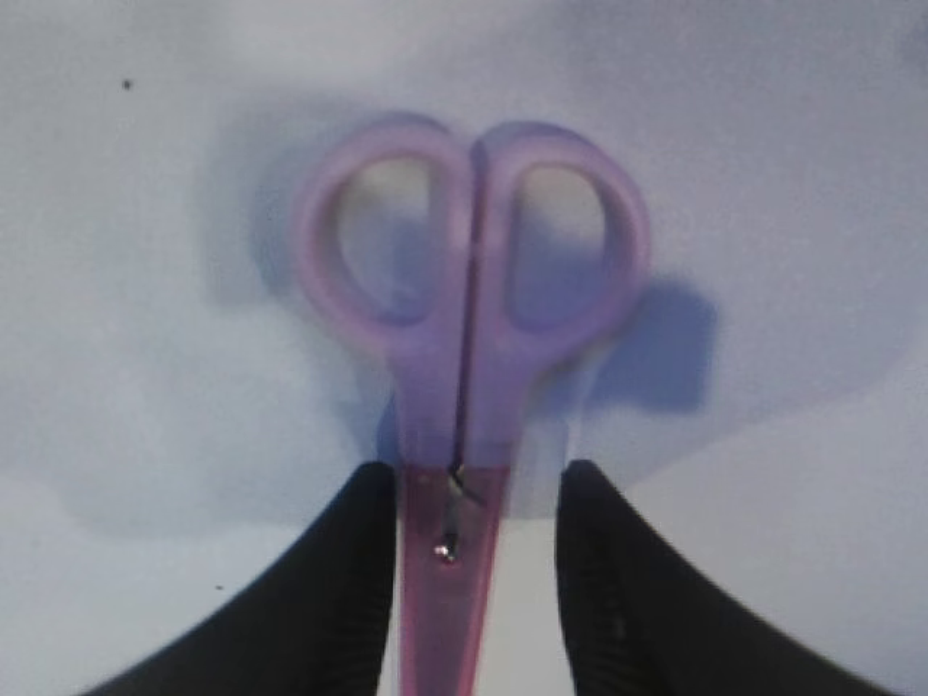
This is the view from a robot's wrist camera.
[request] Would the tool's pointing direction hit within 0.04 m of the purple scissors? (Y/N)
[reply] Y
